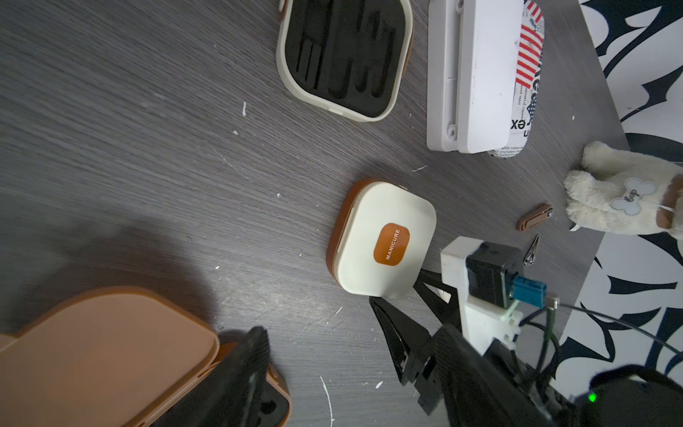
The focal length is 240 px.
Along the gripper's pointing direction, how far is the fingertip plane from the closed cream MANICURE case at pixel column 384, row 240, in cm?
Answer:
About 12.9 centimetres.
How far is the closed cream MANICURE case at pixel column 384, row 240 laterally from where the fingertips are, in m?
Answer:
Right: 0.036 metres.
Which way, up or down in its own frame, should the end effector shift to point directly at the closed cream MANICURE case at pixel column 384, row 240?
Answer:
Down.
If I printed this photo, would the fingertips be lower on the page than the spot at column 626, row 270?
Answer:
Yes.
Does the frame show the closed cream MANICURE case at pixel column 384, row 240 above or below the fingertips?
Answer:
Above.
